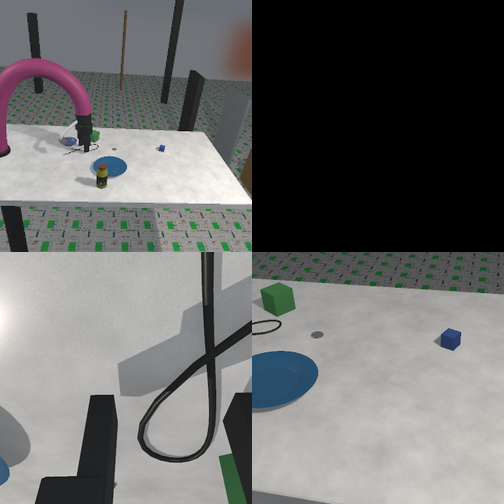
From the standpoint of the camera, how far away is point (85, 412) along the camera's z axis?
14.0 centimetres

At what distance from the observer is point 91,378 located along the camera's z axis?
0.388 ft

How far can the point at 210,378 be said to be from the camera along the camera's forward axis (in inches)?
4.18

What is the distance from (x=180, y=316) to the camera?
0.291ft

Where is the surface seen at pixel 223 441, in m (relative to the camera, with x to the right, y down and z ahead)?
(0.067, 0.044, 0.155)

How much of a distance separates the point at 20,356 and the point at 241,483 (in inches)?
4.52

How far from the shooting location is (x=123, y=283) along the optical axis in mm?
81

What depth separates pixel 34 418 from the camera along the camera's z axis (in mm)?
148

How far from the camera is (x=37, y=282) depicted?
0.275ft

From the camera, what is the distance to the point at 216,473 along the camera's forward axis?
0.194 m

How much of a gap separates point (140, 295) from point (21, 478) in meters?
0.215

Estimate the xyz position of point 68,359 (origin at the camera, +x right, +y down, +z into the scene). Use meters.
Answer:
(-0.027, -0.008, 0.110)

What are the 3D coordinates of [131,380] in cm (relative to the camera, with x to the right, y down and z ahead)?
(0.3, 0.1, 11.7)

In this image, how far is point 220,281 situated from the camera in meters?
0.077

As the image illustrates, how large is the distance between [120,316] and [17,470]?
186 millimetres

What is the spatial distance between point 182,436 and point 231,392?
0.165 feet
